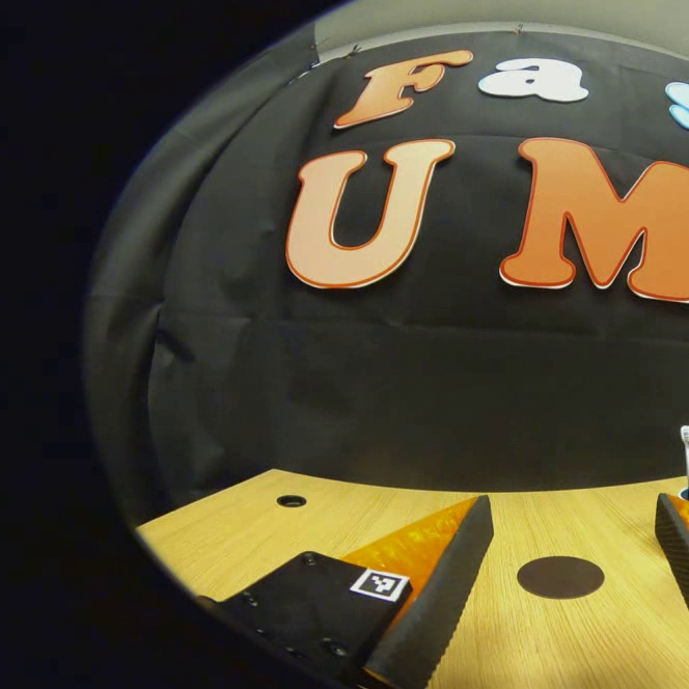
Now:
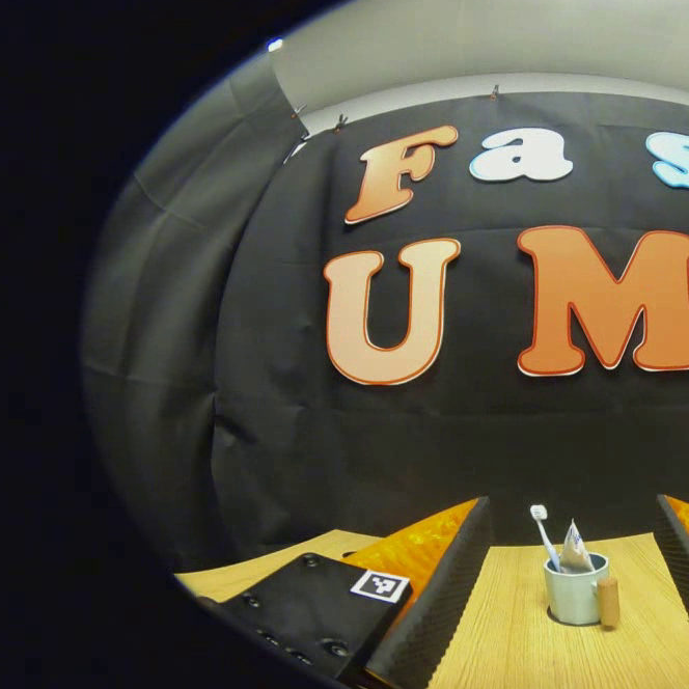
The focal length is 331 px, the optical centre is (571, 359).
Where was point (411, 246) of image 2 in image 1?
[400, 146]
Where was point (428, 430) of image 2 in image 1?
[386, 343]
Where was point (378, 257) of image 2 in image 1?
[361, 157]
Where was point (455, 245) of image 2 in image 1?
[448, 145]
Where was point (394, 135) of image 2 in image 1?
[406, 57]
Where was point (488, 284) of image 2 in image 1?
[478, 187]
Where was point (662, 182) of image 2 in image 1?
[677, 122]
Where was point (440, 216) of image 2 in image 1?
[438, 122]
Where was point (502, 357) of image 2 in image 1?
[483, 262]
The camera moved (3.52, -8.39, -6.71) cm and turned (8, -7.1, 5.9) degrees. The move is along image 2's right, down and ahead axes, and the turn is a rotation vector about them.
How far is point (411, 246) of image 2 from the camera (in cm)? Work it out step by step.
In image 1: (400, 146)
Lens distortion: too large to triangulate
Depth ≈ 59.4 cm
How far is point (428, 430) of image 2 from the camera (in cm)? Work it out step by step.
In image 1: (386, 343)
Lens distortion: too large to triangulate
Depth ≈ 56.4 cm
